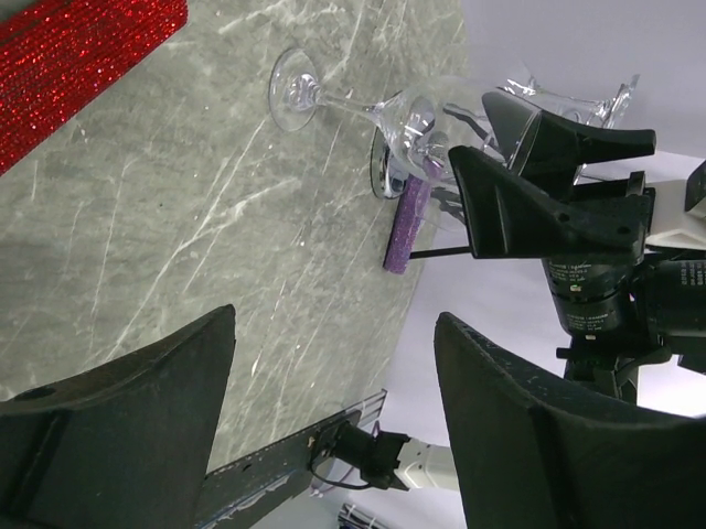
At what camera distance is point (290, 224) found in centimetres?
43.6

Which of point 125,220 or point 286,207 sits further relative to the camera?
point 286,207

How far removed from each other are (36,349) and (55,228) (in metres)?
0.070

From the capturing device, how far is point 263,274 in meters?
0.421

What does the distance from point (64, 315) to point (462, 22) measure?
734 millimetres

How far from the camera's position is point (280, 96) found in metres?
0.359

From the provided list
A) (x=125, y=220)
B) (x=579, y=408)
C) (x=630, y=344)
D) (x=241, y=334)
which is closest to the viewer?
(x=579, y=408)

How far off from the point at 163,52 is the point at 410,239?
51.7 cm

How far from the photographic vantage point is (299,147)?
408mm

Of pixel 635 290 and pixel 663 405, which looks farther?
pixel 663 405

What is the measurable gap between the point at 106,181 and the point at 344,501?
3.340 feet

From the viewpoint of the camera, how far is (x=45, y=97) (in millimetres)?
173

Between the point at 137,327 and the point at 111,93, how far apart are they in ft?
0.504

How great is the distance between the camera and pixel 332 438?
74.3 cm

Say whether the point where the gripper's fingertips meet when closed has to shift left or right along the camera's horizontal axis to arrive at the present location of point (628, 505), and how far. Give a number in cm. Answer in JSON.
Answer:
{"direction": "right", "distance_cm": 3.8}

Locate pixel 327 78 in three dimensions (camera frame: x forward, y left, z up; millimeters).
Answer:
(413, 23, 181)

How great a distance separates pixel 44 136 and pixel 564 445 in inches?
8.42

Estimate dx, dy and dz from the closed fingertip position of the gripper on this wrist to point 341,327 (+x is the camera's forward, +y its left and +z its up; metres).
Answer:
(0.506, 0.009, -0.074)

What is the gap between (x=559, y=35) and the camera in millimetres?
687

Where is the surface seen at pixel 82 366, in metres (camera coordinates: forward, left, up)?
(0.269, 0.169, -0.062)

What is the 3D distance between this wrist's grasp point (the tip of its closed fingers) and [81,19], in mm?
163

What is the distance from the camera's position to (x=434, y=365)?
101.8cm

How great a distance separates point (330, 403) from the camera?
2.350 ft

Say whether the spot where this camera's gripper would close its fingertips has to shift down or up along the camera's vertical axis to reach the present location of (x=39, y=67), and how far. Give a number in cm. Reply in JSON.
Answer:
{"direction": "up", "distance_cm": 9.6}

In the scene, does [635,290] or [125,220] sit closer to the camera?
[125,220]

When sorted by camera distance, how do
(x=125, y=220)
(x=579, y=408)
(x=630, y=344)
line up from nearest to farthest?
(x=579, y=408) → (x=125, y=220) → (x=630, y=344)

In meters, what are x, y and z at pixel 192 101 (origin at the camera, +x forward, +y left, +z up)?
(0.281, 0.104, 0.108)
